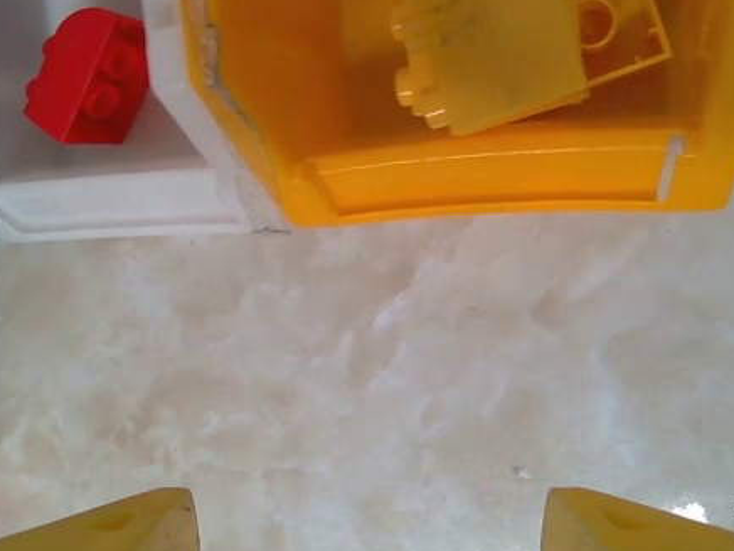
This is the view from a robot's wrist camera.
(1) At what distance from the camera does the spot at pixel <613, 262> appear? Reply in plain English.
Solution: Around 20.4 centimetres.
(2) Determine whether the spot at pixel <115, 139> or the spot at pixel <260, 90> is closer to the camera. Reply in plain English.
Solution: The spot at pixel <260, 90> is nearer.
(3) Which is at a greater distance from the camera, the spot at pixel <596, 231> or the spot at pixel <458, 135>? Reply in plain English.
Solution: That's the spot at pixel <596, 231>.
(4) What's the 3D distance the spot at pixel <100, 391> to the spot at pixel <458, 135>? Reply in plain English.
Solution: Straight line: 20.0 centimetres.
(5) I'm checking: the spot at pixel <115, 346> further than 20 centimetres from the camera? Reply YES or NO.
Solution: YES
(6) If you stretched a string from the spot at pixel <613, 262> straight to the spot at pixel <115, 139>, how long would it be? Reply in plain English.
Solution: 17.9 centimetres
